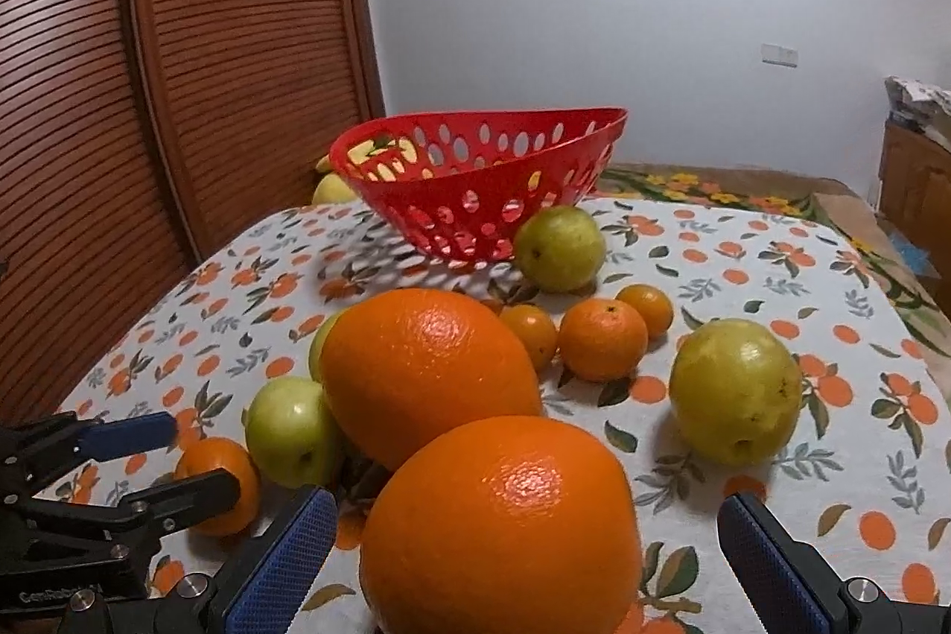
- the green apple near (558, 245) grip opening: 0.058 metres
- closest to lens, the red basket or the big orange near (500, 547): the big orange
